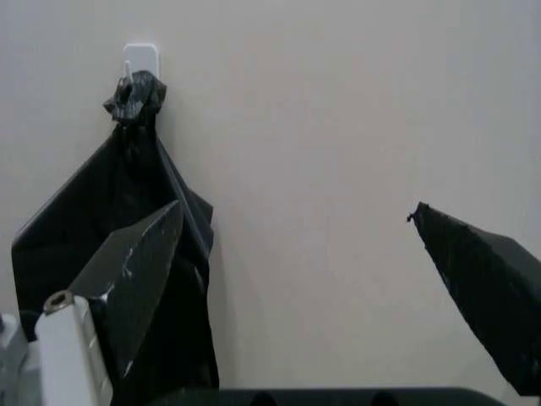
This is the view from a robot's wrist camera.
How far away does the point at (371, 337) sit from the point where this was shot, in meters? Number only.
0.409

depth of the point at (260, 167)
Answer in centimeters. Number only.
39.5

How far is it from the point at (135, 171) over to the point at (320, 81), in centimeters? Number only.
26.6

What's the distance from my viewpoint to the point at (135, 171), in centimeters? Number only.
36.9

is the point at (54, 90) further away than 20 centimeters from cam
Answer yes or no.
Yes.

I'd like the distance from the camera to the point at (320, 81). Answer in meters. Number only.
0.380

